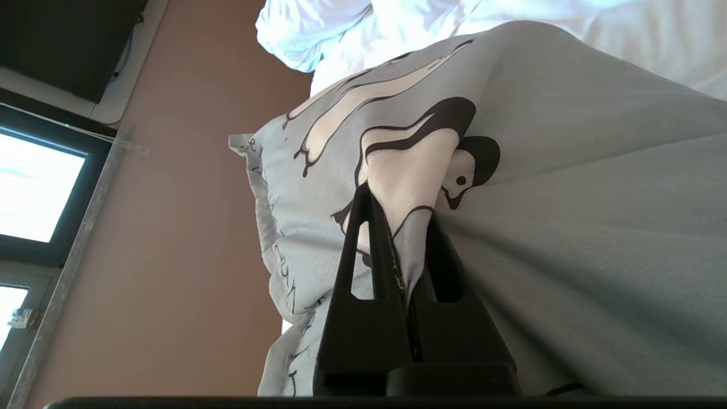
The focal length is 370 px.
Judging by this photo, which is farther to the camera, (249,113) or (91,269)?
(249,113)

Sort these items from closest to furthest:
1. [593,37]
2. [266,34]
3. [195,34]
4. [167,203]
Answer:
1. [593,37]
2. [266,34]
3. [167,203]
4. [195,34]

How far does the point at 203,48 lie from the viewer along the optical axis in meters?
1.96

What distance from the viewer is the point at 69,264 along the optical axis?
54.70 inches

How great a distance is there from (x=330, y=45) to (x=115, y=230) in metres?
1.13

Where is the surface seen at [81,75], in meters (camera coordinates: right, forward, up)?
(-1.134, 1.452, 0.524)

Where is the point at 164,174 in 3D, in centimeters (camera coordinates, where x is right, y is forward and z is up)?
(-90.2, 164.0, 14.7)

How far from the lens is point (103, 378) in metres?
1.34

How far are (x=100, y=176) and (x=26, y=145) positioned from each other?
0.910 feet

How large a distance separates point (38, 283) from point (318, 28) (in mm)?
1391

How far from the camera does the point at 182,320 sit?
1.53 m

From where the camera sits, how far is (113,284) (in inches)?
56.35

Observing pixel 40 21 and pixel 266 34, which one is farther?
pixel 40 21

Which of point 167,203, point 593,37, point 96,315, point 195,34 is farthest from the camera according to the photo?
point 195,34

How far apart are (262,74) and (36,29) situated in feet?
3.28

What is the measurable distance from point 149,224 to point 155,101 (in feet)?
1.97

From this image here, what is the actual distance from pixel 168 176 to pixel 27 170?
0.49 meters

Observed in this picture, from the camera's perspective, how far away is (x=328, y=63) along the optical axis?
3.859 ft

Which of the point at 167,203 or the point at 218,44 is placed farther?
the point at 218,44

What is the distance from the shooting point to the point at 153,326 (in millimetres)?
1470

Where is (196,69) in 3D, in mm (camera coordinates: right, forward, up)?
(-877, 1893, 716)

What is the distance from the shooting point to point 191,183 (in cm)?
170.2

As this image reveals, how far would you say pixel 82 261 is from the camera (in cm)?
140.0
